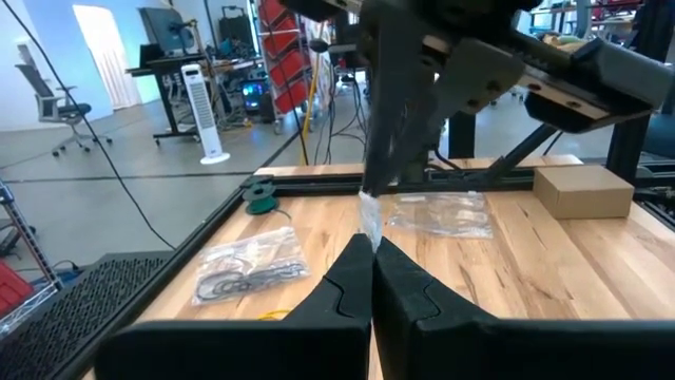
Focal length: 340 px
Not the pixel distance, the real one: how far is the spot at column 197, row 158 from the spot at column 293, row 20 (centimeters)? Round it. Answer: Just about 172 cm.
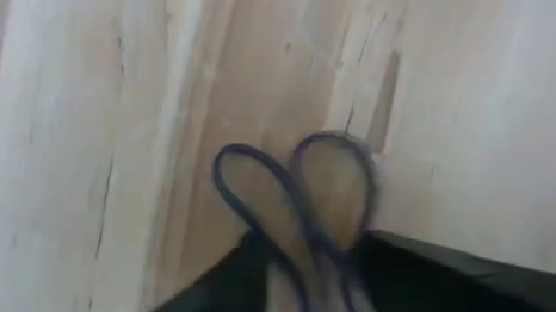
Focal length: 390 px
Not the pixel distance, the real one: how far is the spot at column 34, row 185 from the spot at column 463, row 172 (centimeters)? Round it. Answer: Just about 8 cm.
